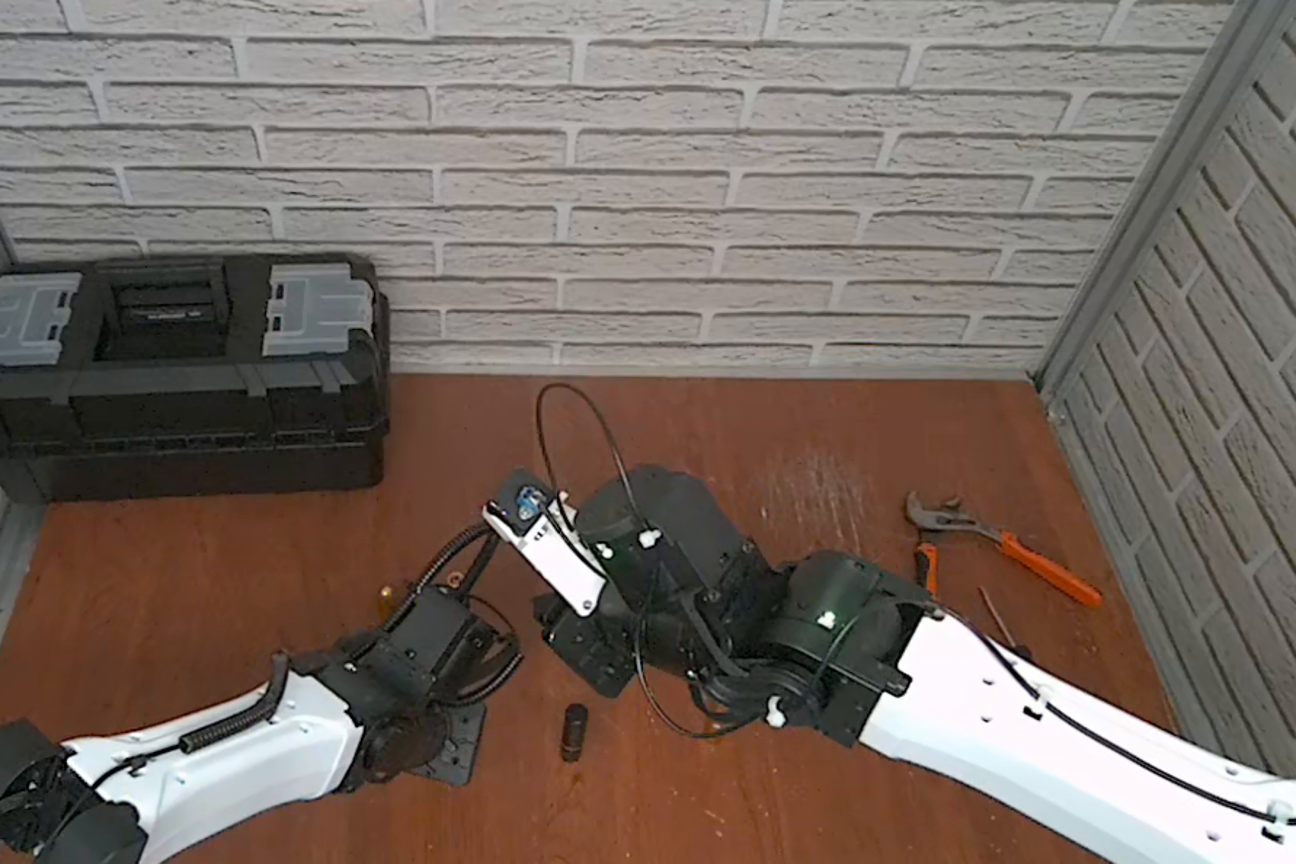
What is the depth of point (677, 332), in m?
1.23
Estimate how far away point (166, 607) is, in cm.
103.5
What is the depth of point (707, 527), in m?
0.53
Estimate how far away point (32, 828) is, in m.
0.50
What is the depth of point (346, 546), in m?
1.07
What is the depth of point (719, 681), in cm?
51.7
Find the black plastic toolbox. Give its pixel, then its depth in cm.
(56, 377), 97.9 cm
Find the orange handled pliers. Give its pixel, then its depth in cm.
(925, 522), 108.9 cm
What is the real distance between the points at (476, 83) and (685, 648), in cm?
64.9
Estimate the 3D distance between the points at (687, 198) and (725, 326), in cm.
18.4
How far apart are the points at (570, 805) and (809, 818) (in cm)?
20.5
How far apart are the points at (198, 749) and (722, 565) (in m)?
0.28
